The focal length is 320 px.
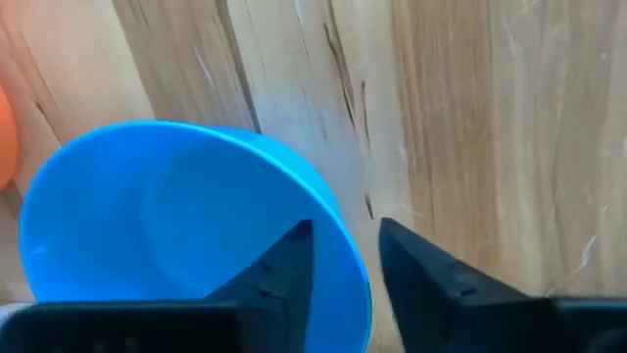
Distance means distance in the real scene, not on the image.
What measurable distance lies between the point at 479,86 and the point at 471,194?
0.136 feet

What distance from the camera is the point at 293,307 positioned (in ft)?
0.221

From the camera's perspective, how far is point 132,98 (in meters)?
0.132

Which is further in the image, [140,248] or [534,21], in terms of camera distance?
[140,248]

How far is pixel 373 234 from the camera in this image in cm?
13.8

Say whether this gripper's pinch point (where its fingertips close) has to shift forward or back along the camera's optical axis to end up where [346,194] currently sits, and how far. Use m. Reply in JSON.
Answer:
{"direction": "forward", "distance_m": 0.024}

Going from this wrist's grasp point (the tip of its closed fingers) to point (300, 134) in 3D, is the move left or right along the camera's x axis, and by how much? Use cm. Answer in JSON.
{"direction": "left", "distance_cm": 1.8}

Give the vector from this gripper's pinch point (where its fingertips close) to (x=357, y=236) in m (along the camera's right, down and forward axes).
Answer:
(0.006, 0.007, 0.031)

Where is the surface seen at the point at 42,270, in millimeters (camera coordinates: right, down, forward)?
(-94, 32, 108)

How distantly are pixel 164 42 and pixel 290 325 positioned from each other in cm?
11.3

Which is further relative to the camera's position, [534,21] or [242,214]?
[242,214]

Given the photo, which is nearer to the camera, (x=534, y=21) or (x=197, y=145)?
(x=534, y=21)

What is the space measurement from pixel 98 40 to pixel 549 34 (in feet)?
0.540

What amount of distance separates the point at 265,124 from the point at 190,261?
72 millimetres

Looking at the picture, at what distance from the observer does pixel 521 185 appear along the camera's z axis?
0.121m

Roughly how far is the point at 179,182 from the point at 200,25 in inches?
2.40

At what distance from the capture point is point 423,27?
107 mm

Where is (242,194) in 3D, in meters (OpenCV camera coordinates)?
(-0.031, 0.007, 0.129)

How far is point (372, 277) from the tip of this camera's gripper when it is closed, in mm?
48

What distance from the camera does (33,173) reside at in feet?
0.509

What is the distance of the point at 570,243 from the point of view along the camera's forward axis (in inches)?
4.95

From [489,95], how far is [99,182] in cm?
14.2

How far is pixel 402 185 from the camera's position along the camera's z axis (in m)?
0.128

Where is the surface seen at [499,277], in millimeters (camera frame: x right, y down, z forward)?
(78, 44, 139)

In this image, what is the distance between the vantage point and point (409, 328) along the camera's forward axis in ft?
0.262
